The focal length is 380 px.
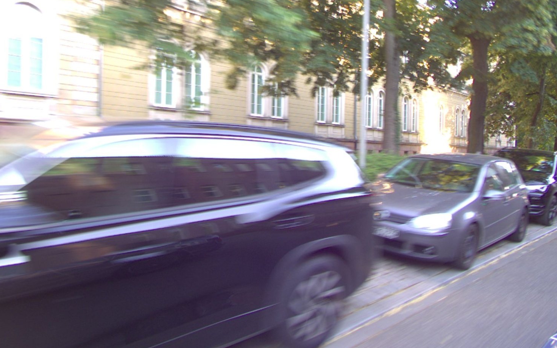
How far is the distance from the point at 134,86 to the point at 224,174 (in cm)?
1596

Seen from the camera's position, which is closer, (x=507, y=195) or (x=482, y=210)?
(x=482, y=210)

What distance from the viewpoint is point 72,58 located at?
14954 millimetres

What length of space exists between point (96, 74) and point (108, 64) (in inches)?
46.4

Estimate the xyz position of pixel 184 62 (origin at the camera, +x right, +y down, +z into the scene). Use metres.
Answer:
(-1.40, -1.60, 5.47)

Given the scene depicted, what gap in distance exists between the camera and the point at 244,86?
869 inches

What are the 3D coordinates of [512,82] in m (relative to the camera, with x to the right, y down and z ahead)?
(13.53, -5.14, 22.27)

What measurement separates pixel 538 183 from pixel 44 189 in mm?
9199

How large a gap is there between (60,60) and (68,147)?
1559 centimetres

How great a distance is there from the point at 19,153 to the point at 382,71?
13262 millimetres

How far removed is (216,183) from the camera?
3.62 m

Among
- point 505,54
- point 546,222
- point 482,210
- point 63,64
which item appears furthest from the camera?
point 505,54

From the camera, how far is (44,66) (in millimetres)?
14464

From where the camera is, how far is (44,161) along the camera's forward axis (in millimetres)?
1736

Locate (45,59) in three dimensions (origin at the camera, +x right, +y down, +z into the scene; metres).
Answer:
(-9.38, -4.42, 14.45)

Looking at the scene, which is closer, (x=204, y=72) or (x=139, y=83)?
(x=139, y=83)

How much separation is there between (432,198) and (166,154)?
405 centimetres

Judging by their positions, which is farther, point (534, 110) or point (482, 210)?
point (534, 110)

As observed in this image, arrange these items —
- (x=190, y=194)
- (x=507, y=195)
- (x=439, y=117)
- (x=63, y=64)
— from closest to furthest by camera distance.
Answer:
(x=190, y=194) < (x=507, y=195) < (x=63, y=64) < (x=439, y=117)

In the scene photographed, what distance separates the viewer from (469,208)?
5.01 meters

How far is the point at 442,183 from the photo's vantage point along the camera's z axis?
5.84 meters

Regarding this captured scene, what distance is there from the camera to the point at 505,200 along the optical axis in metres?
5.92

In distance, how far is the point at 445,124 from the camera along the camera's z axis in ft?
138
